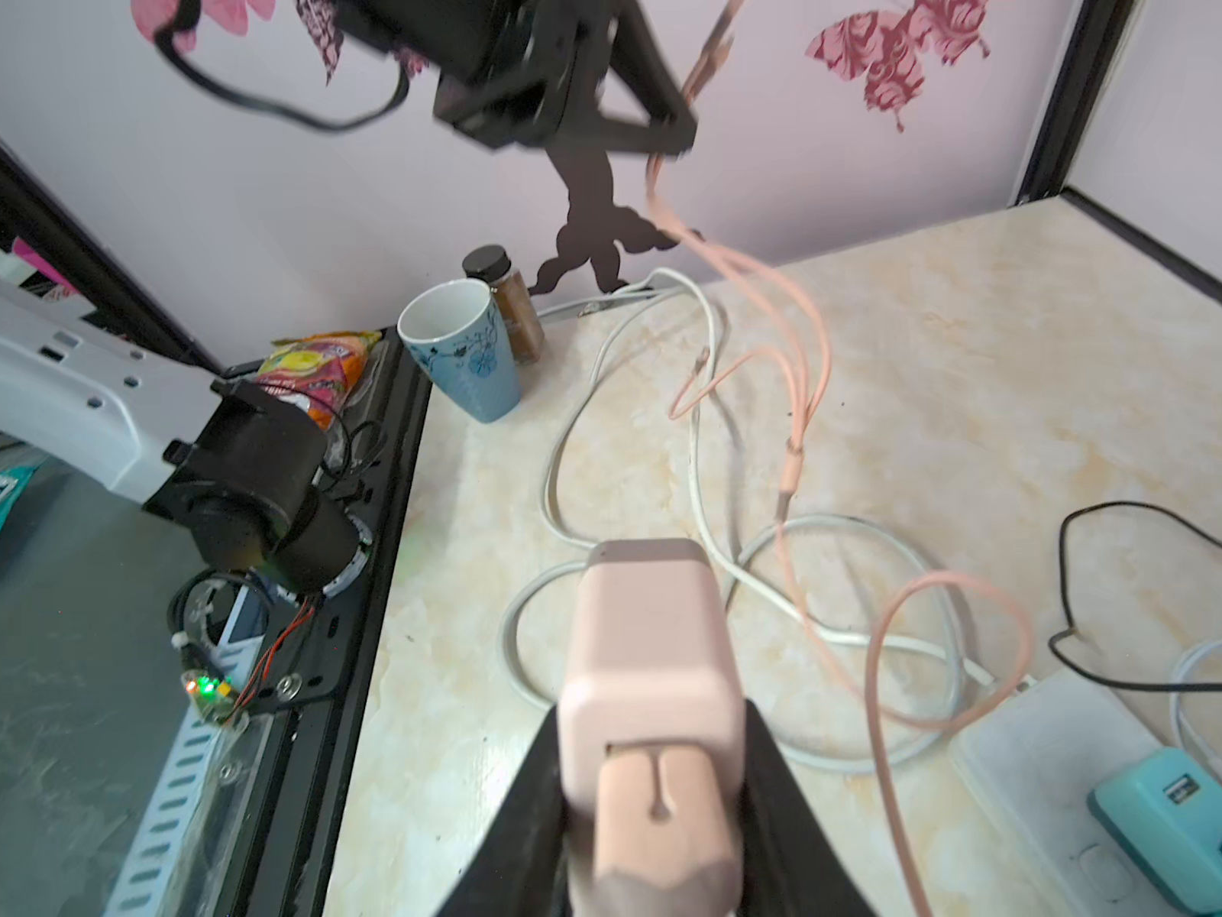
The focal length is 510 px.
Question: If you ran np.fliplr on the photo, which side would the small white power strip at (1058, 740) appear on, right or left?
Answer: left

Question: If the bottle at (487, 262) drifted to the right in the image and the small white power strip at (1058, 740) didn't move, would the two get closer horizontally?
Answer: yes

Question: If the image is covered over from the bottom upward, is the cup at (441, 345) hidden before the small white power strip at (1058, 740)?
Answer: no

Question: Imagine walking toward the camera from a point far beyond both objects along its line of sight. Which would you reach second, the small white power strip at (1058, 740) or the bottle at (487, 262)?
Answer: the small white power strip

